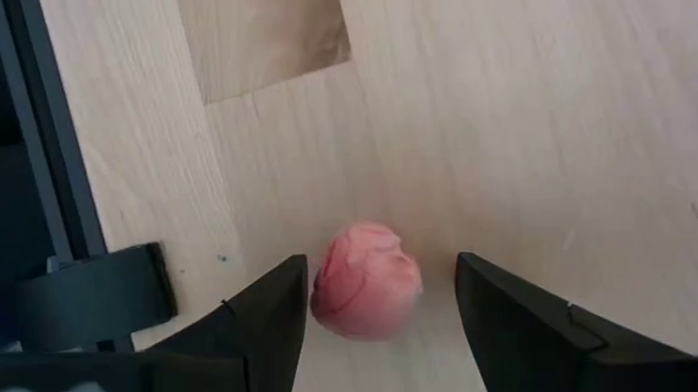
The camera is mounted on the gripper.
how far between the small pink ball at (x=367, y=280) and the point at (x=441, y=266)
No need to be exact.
The real-world distance between the small pink ball at (x=367, y=280) and the point at (x=441, y=266) is approximately 3cm.
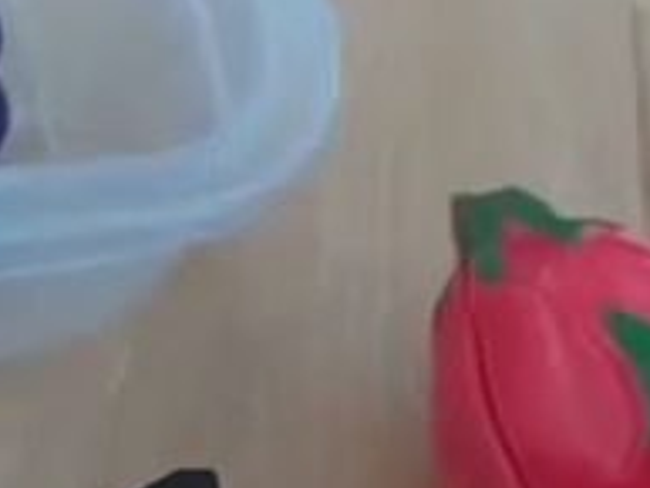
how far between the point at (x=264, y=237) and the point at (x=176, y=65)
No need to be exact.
The real-world distance between the point at (x=264, y=237) and the point at (x=176, y=65) is approximately 4cm.
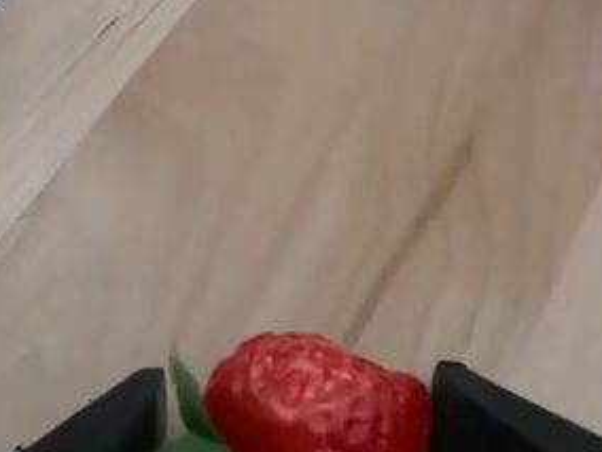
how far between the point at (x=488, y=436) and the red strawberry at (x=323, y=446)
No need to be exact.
The real-world distance between the point at (x=488, y=436) and the red strawberry at (x=323, y=446) is approximately 2cm.
